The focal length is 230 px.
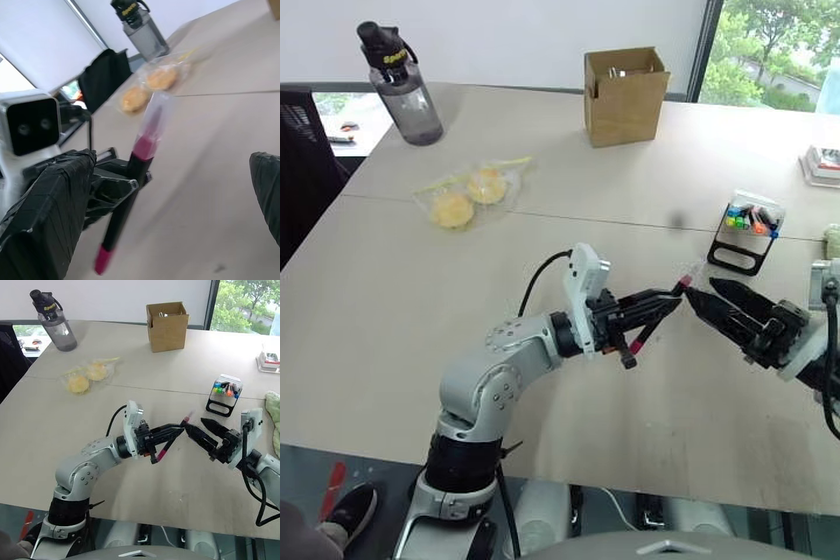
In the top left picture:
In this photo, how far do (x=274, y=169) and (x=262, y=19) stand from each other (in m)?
0.462

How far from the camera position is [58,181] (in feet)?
0.228

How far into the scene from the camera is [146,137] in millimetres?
127

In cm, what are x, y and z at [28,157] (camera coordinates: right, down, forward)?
(-8.7, 1.3, 18.1)

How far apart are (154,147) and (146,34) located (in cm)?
58.0

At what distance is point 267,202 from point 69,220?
70 millimetres

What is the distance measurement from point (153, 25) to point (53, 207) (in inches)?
27.63

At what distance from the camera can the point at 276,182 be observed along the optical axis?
77mm

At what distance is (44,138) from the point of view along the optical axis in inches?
7.36

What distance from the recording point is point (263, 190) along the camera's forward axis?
0.085 metres

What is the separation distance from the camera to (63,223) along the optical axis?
0.225ft

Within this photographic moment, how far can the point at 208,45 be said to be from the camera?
495 millimetres

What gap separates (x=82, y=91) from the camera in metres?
0.900

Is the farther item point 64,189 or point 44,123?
point 44,123

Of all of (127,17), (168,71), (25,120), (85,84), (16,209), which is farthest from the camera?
(85,84)

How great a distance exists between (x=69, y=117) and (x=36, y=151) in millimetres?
40

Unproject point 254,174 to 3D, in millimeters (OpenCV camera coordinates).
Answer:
(48, 14, 94)

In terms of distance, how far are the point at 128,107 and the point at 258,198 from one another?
0.411 meters

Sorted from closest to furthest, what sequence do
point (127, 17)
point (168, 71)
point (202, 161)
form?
point (202, 161)
point (168, 71)
point (127, 17)

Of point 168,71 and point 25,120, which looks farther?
point 168,71

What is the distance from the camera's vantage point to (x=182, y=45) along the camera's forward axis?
62.8 centimetres

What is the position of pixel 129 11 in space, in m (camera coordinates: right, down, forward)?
(-0.030, -0.355, 0.632)
